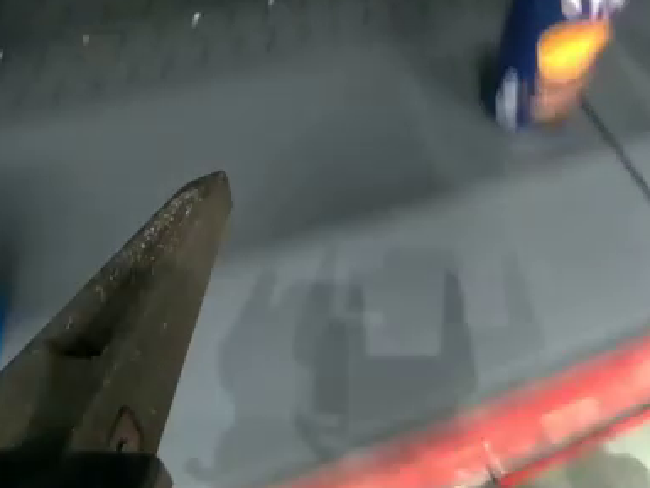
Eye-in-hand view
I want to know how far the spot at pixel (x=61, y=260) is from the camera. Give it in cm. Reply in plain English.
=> The z-distance from the camera to the spot at pixel (x=61, y=260) is 33.8 cm.
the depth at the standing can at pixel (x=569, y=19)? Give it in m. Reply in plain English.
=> In this image, the depth of the standing can at pixel (x=569, y=19) is roughly 0.283 m.
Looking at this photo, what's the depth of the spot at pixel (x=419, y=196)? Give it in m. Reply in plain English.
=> The spot at pixel (x=419, y=196) has a depth from the camera of 0.348 m.
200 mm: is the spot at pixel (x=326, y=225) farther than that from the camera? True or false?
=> true
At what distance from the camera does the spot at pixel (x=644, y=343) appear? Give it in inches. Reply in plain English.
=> The range from the camera to the spot at pixel (x=644, y=343) is 11.7 in.
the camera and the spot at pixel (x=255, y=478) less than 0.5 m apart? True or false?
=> true
